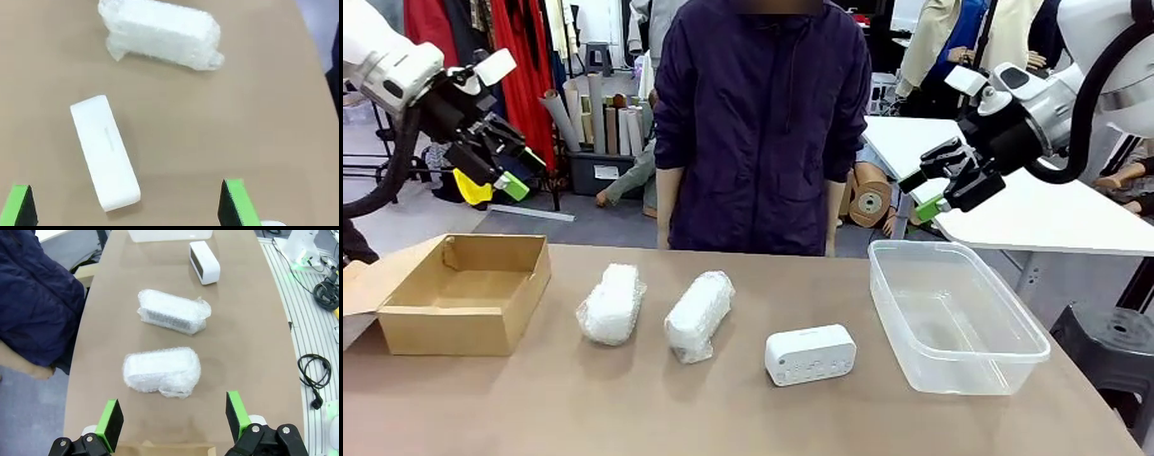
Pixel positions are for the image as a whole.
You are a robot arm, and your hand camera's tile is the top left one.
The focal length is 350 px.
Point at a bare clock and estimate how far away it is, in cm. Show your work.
Pixel: (103, 152)
Edge pixels: (87, 99), (123, 207)
Apparent size = √((123 - 87)² + (207 - 99)²) = 114 px
Physical size ≈ 13.9 cm
Distance = focal length · physical size / apparent size = 350 · 13.9 / 114 = 42.7 cm
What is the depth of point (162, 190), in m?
0.443
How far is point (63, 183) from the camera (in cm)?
45.3
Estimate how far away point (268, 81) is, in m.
0.512
